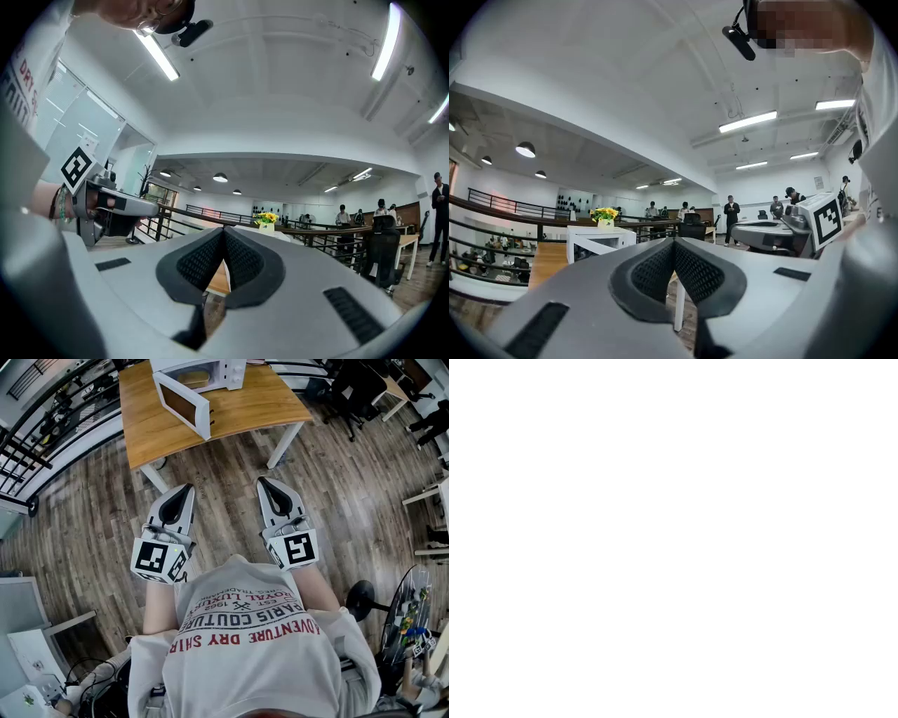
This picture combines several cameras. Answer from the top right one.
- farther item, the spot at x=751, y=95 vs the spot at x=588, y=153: The spot at x=588, y=153.
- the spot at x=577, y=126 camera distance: 3.6 feet.
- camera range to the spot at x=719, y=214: 16.8 feet.
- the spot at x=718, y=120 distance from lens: 9.4 feet.
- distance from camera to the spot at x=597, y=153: 11.7 feet.
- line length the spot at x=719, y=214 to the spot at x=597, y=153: 19.1 feet.
